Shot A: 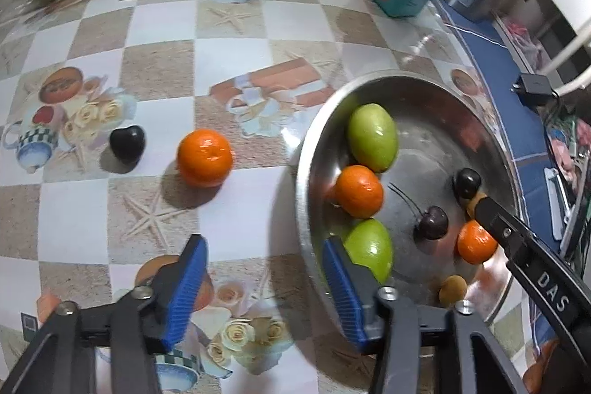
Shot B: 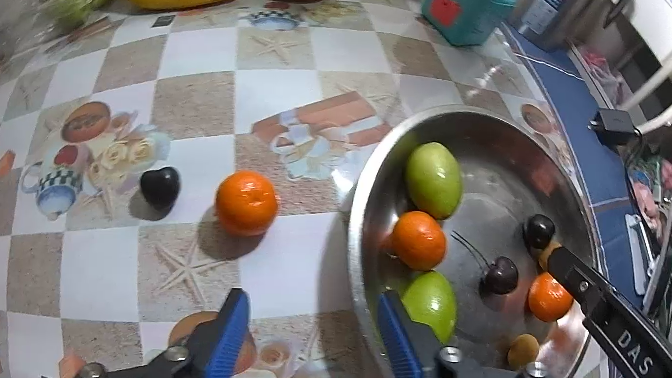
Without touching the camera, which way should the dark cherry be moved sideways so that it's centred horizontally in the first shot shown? right
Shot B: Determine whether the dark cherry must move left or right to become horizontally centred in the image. right
